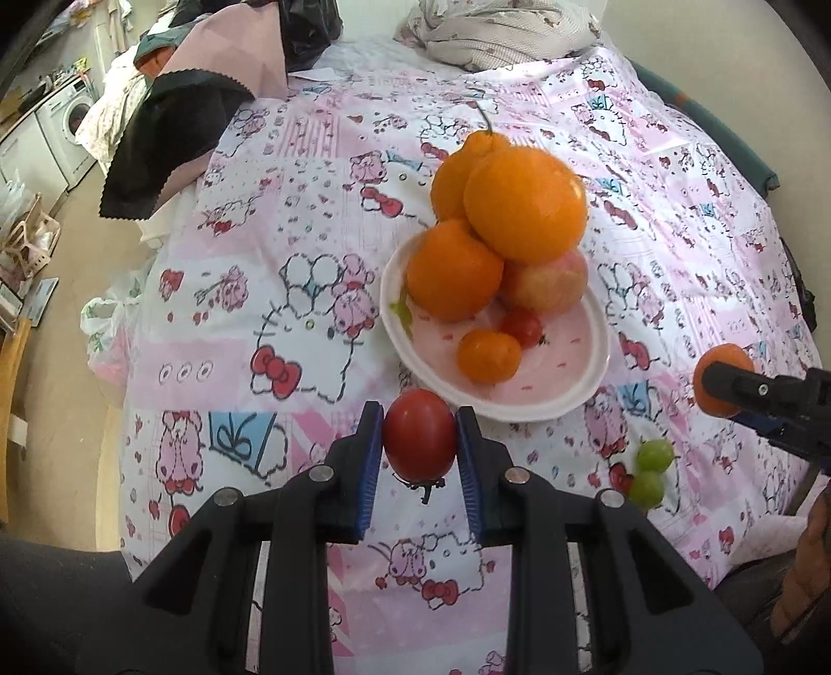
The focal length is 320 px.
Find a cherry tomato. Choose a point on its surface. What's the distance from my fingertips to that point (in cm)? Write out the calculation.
Where the fingertips would meet: pixel (416, 416), depth ≈ 13.1 cm
Cherry tomato: pixel (522, 326), depth ≈ 23.7 cm
Ahead = object depth − fingertip depth = 23.7 − 13.1 = 10.6 cm
Right of the fingertips ≈ 8.1 cm
Down from the fingertips ≈ -3.9 cm
Total distance = √(ahead² + right² + down²) = √(10.6² + 8.1² + (-3.9)²) = 13.9 cm
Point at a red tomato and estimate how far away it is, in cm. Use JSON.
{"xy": [419, 435], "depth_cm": 10.7}
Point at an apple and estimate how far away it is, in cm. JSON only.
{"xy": [550, 283], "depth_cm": 22.0}
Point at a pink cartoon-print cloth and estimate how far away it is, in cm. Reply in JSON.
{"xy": [291, 290], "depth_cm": 25.0}
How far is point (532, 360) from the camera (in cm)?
25.0
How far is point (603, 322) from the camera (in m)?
0.252
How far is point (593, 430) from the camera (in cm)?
22.4
